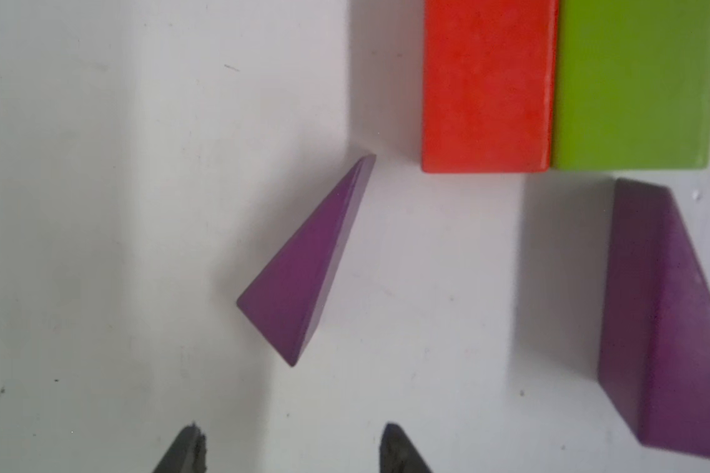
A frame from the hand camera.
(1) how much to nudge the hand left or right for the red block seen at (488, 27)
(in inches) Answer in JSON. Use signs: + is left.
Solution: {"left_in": -1.8}
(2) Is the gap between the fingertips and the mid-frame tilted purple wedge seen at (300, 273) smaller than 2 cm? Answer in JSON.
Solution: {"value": false}
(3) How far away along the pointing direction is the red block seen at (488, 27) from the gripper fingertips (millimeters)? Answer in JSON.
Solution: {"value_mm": 44}
